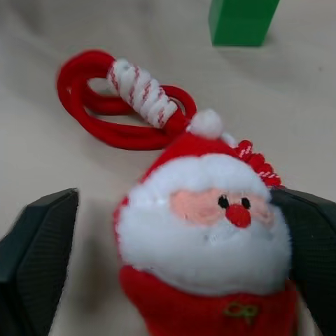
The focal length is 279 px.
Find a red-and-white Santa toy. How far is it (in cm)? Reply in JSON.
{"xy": [206, 231], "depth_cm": 7.7}
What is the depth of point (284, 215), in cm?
8.6
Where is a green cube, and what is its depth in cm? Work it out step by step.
Position in the image: (241, 21)
Edge pixels: (209, 23), (270, 23)
Span in pixels = 270 - 209 = 61 px
Actual span ≈ 3.6 cm
Distance = focal length * actual span / span in pixels = 279 * 3.6 / 61 = 16.5 cm
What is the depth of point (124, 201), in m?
0.090
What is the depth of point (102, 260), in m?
0.097
